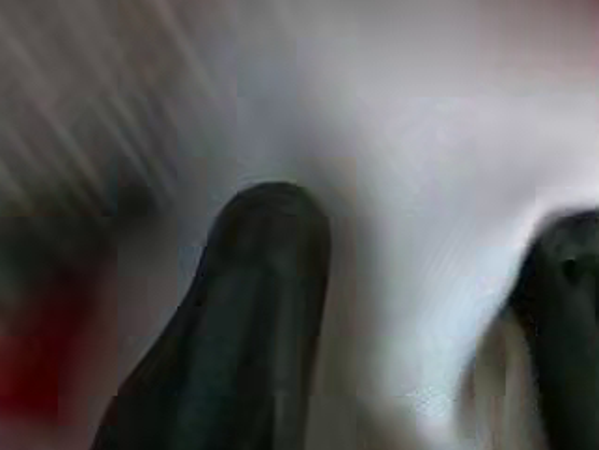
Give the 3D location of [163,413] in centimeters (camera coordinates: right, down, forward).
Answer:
(-1.1, 1.5, 6.2)

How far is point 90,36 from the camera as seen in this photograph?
179mm

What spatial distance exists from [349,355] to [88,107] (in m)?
0.12

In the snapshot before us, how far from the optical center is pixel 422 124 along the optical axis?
9.9 cm

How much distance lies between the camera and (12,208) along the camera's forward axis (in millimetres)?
174

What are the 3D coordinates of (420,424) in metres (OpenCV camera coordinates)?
(0.013, 0.021, 0.081)

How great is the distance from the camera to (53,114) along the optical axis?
0.581 ft

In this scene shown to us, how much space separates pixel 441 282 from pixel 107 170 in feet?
0.41

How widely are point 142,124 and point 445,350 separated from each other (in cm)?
13.0

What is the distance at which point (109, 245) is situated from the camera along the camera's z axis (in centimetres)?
19.1

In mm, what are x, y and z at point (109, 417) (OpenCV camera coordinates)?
(-16, 16, 65)

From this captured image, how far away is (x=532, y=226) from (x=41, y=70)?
13.0cm

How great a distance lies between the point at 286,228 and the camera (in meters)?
0.08

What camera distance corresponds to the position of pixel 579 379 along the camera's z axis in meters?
0.07

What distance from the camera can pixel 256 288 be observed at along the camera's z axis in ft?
0.23

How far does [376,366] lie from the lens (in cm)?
8.4

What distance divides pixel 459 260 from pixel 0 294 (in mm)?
127
